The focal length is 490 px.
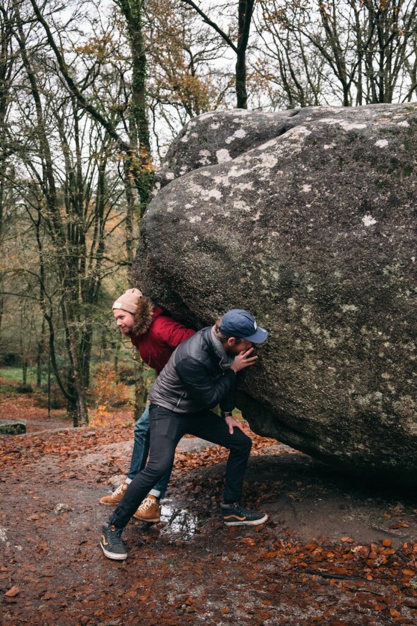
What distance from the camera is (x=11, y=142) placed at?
537 inches

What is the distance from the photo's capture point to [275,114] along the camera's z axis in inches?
219

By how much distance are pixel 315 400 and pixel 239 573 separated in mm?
1677

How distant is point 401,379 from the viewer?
4.37 m

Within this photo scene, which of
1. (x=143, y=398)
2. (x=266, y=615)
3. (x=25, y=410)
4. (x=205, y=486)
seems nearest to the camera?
(x=266, y=615)

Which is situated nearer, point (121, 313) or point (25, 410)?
point (121, 313)

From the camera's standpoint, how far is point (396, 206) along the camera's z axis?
441 cm

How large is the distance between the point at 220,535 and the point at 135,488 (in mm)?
1177

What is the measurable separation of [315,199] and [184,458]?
502 centimetres

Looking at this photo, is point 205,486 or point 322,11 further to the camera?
point 322,11

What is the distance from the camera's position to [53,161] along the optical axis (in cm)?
1705

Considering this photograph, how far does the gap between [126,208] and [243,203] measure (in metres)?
14.5

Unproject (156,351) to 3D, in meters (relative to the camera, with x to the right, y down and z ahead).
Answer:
(-0.55, 0.41, 5.20)

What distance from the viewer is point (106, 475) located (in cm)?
743

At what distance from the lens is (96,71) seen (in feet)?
54.5

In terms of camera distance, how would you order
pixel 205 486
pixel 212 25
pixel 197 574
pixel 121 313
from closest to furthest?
pixel 197 574 < pixel 121 313 < pixel 205 486 < pixel 212 25

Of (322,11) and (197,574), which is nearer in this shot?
(197,574)

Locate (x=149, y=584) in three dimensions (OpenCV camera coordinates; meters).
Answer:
(-0.51, 2.33, 4.18)

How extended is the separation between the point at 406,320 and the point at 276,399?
147 centimetres

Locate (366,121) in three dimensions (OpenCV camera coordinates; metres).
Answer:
(1.57, -1.90, 4.84)

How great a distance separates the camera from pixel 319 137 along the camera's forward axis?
4.83 m

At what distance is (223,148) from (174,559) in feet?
14.4

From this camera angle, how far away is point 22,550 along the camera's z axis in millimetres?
4918
